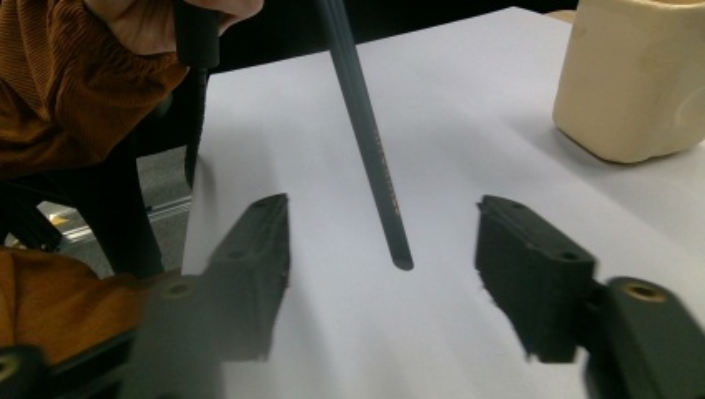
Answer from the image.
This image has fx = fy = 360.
Check which of point 431,359 and point 554,113 is farther from the camera.
Answer:
Point 554,113
i need the depth for the cup near 635,78
Answer:
222 mm
Depth ordering question: point 343,323 in front of point 471,167 relative to the camera?
Answer:
Yep
Tell me how much more distant point 444,197 is than point 645,261.
Answer:
65 mm
Point 665,158 is how far from the camera?
Answer:
264 mm
